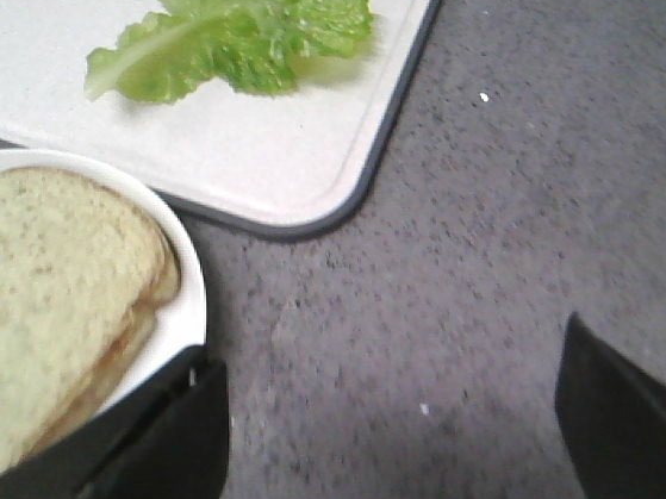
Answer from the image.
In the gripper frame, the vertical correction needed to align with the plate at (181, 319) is 5.4cm down.
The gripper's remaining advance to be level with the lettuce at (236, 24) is 25.1cm.
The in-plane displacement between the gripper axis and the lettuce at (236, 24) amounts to 8.4cm to the left and 5.9cm up.
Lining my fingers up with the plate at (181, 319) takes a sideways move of 8.6cm to the left.
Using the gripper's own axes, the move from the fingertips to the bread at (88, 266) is 12.4cm to the left, 3.3cm down and 12.5cm forward.
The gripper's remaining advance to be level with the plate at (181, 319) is 11.8cm.
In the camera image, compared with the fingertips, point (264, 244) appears higher.
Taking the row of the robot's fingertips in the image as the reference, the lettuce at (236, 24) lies above it.
